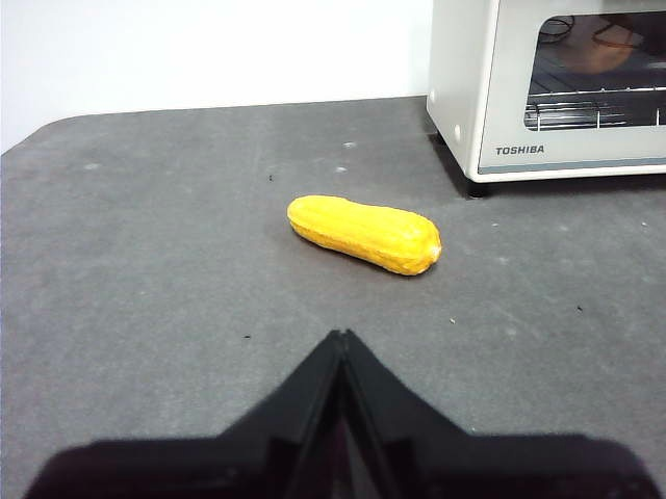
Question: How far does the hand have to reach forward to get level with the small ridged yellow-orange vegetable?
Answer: About 206 mm.

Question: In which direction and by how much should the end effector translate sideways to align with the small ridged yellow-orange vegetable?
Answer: Looks like 40 mm right.

